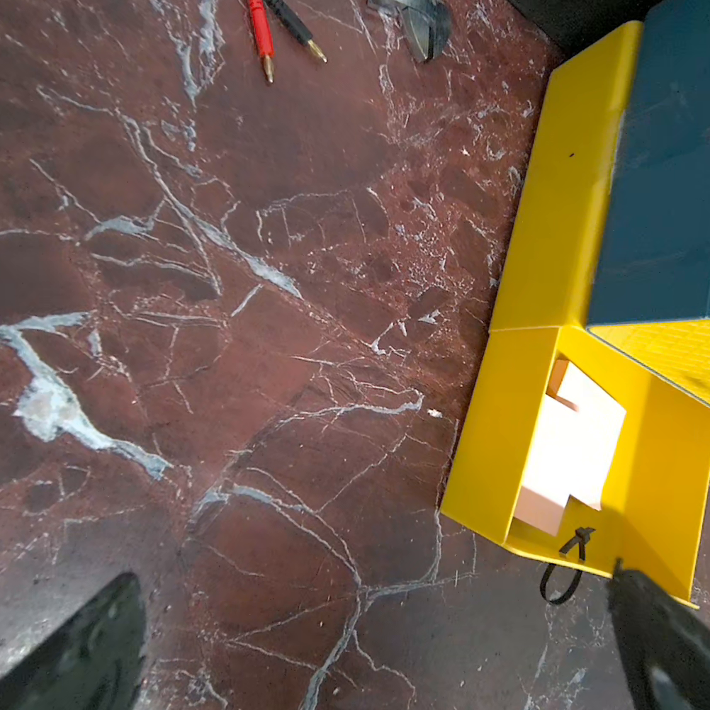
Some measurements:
[request] The bottom tray at <509, 414> on the left side of the tool?
[reply] no
[request] How far in front of the tool tip does the bottom tray at <509, 414> sit along the gripper's pointing direction, ignoring sideways offset?
[reply] 162 mm
